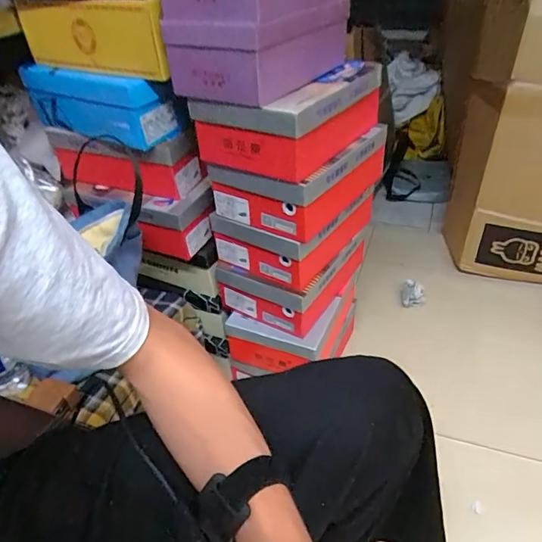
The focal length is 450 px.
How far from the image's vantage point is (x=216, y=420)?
0.327 m

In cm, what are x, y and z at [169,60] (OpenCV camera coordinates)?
(-15.9, -33.1, 70.4)

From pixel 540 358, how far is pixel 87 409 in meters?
1.076

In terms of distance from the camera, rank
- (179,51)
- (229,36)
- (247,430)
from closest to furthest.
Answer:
1. (247,430)
2. (229,36)
3. (179,51)

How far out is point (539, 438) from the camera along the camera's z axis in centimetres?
112.3

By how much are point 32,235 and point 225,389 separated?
0.172m

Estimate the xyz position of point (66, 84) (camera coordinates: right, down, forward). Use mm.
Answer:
(-383, -349, 838)

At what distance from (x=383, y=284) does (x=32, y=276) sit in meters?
1.097

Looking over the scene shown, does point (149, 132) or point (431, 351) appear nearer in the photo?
point (149, 132)

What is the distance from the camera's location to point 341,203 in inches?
32.35

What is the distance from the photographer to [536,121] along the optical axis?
1.019 metres

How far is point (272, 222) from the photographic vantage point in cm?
78.7

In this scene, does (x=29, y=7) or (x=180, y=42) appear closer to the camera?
(x=180, y=42)

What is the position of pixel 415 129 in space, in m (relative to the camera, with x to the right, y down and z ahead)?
(0.564, -0.552, 1.752)

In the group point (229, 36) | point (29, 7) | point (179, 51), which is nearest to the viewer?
point (229, 36)

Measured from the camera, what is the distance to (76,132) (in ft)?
2.879

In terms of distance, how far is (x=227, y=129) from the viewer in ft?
2.356

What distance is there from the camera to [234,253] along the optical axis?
890 millimetres

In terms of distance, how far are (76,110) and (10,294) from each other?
705 millimetres

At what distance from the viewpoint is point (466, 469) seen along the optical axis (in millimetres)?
848

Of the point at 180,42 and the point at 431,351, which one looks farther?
the point at 431,351

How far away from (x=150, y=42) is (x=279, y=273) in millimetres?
439

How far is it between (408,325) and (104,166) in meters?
0.881
